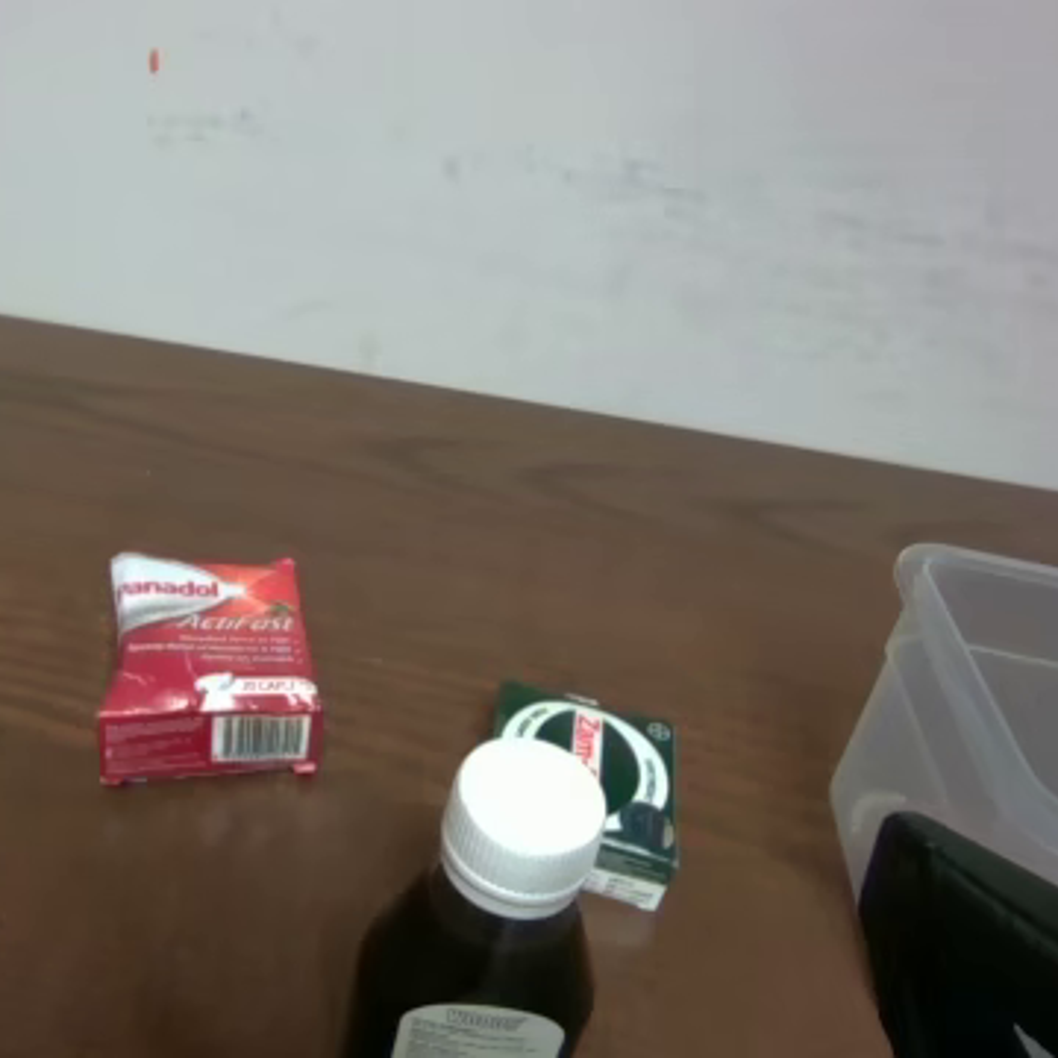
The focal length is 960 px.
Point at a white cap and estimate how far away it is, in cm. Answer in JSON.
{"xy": [521, 827], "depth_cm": 17.5}
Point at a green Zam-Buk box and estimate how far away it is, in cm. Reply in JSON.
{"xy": [621, 745], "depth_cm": 31.7}
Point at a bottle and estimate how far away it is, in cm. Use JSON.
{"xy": [477, 959], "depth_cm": 18.6}
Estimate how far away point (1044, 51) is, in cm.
47.4
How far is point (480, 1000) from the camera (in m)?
0.19
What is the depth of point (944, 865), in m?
0.08
